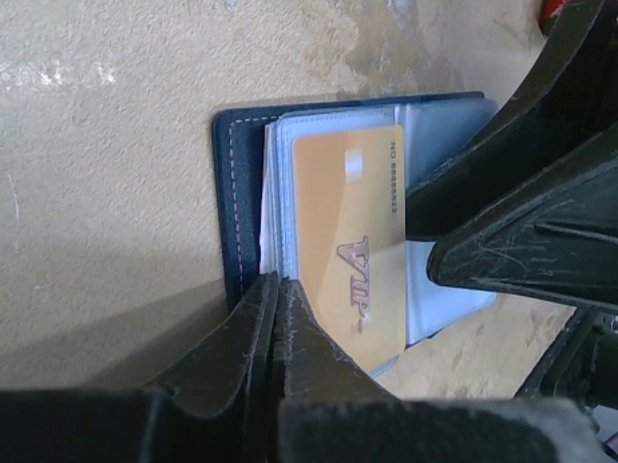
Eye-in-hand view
* **greater camera distance (the point at (335, 265), the point at (529, 111)):** The point at (529, 111)
* **greater camera distance (the point at (400, 369), the point at (383, 241)):** The point at (400, 369)
* **greater camera distance (the point at (486, 22), the point at (253, 279)):** The point at (486, 22)
* **the point at (166, 283) depth:** 130mm
* **spatial distance the point at (486, 22) to the point at (383, 241):** 146mm
